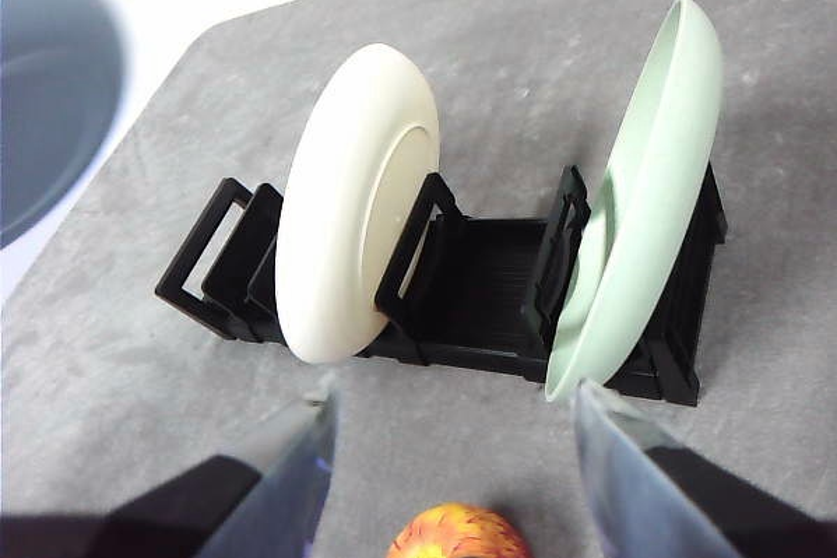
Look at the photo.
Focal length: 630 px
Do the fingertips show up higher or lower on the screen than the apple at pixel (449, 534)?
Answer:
higher
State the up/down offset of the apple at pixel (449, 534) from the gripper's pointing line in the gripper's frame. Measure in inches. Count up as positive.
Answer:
-5.7
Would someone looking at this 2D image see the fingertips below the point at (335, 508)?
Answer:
no
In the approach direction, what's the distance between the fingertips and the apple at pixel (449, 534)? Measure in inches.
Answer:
4.5
